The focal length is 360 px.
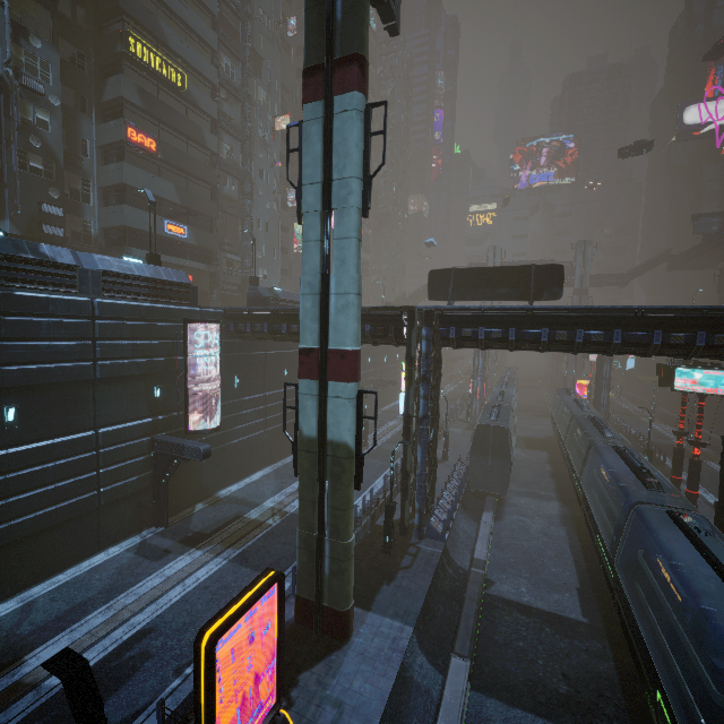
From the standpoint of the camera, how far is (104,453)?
1698 cm

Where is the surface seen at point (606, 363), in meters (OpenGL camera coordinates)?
(28.18, -0.20, -41.66)

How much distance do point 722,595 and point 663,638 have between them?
7.46ft

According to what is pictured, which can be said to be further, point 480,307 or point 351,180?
point 480,307

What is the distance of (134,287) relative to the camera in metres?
18.3

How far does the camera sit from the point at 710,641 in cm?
849

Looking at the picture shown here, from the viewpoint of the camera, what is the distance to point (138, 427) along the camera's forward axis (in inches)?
726

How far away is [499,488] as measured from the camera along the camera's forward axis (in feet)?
80.3

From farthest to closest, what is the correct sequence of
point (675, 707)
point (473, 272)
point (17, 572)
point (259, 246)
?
point (259, 246) > point (473, 272) > point (17, 572) > point (675, 707)

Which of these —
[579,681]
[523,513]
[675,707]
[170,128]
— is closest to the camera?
[675,707]

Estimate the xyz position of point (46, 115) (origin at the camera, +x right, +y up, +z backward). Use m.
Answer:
(-20.32, 15.87, -23.34)

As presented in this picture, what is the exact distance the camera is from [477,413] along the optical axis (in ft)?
152

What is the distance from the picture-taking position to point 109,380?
17188 mm

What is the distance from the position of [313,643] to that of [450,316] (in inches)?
558

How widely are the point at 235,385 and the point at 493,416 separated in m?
18.1

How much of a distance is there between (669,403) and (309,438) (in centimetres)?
6670

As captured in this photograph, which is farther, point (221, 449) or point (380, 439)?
point (380, 439)

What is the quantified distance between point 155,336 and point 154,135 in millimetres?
19548

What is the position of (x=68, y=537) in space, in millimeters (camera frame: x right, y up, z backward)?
(-12969, -7771, -15992)

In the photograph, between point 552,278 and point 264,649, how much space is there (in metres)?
21.8

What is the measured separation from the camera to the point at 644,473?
15.4m

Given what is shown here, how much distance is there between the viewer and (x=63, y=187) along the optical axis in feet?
79.8

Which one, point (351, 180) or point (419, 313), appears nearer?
point (351, 180)
